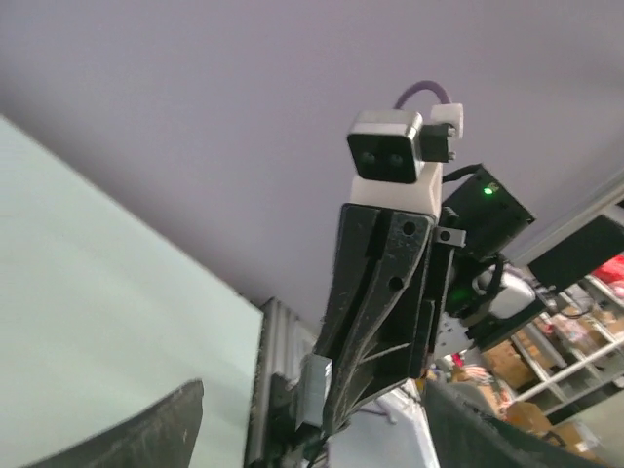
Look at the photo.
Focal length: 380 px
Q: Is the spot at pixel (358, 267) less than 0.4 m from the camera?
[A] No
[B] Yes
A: B
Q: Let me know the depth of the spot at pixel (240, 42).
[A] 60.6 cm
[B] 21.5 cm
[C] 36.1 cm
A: A
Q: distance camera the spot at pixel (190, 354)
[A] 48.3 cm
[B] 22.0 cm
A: A
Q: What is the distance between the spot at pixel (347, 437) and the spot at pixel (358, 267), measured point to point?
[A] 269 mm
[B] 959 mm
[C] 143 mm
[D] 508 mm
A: D
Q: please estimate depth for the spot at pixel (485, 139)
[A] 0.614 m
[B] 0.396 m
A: A
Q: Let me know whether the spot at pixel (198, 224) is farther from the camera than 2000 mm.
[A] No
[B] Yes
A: A
